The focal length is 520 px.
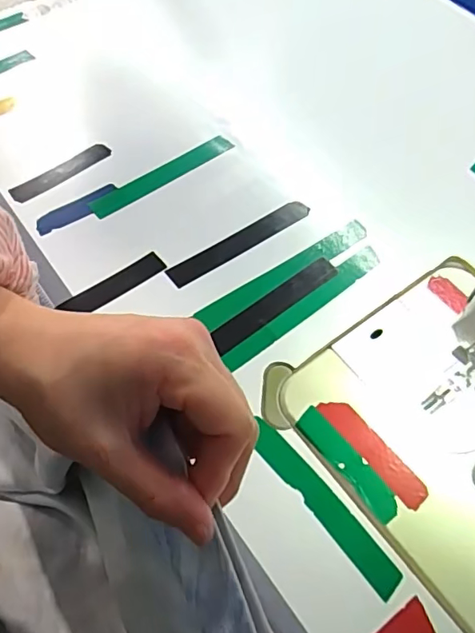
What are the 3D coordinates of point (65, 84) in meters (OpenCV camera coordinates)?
(-0.202, -0.270, 0.576)

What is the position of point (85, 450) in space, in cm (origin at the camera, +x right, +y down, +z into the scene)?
(-5.9, 5.1, 19.6)

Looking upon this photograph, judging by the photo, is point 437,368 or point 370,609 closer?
point 370,609

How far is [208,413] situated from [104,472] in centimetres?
4.8

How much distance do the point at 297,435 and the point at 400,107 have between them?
46.9cm

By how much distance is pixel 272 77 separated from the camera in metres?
0.678

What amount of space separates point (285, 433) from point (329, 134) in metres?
0.494

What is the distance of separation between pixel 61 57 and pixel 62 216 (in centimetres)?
27.9

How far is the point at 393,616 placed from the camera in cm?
28.5

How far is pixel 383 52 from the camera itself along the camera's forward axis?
623 millimetres

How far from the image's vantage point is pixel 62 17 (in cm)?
50.2

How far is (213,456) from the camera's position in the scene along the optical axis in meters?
0.202

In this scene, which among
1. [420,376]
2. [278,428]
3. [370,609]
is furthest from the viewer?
[420,376]

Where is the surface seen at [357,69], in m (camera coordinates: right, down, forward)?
(0.140, -0.299, 0.652)

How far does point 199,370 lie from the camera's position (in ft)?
0.637

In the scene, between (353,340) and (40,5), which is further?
(40,5)

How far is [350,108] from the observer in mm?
672

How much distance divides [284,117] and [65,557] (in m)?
0.580

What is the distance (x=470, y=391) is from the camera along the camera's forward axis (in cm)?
35.2

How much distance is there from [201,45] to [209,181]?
0.321 m

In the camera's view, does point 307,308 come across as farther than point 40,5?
No

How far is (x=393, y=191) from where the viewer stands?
2.222 ft

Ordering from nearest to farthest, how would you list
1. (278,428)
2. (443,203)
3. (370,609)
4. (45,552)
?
(370,609) → (278,428) → (45,552) → (443,203)
